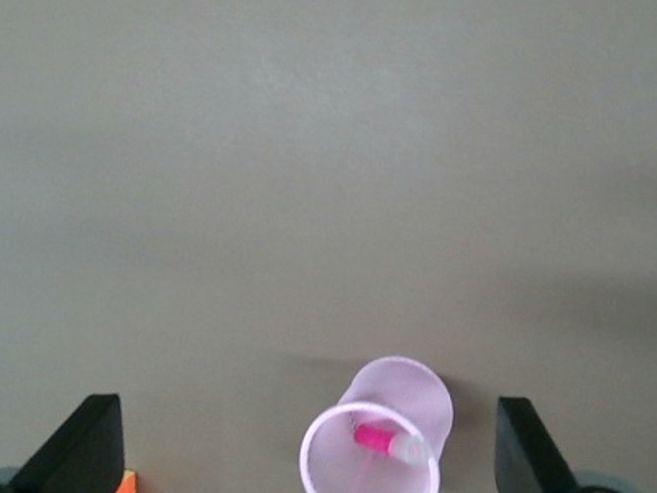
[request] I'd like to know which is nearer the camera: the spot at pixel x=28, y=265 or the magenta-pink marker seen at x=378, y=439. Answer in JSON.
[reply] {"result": "magenta-pink marker seen at x=378, y=439"}
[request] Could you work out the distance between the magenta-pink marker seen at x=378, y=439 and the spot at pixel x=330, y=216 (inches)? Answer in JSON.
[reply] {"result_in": 6.7}
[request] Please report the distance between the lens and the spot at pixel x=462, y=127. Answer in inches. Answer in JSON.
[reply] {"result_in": 17.6}
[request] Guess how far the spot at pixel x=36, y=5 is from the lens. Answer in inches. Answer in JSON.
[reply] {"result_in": 21.2}
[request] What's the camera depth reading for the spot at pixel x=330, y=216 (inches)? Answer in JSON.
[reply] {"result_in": 19.2}
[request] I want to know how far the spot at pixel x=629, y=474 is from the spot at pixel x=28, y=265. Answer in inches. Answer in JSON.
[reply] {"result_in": 20.5}
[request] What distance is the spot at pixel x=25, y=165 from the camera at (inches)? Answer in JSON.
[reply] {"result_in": 22.4}
